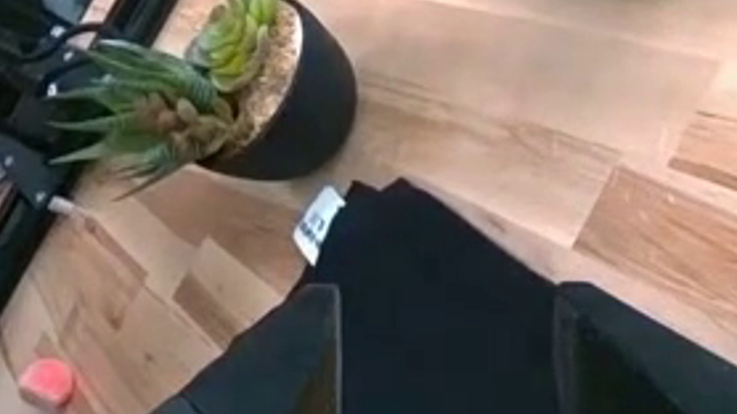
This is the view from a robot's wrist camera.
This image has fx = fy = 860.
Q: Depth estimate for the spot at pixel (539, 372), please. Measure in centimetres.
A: 32.1 centimetres
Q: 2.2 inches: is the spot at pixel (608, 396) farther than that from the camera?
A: yes
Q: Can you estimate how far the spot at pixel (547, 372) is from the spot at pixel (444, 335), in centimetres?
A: 5.2 centimetres
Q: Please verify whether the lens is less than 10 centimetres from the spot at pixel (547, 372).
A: no
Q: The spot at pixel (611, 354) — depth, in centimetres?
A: 8.5 centimetres
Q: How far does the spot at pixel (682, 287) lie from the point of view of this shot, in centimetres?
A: 30.4 centimetres
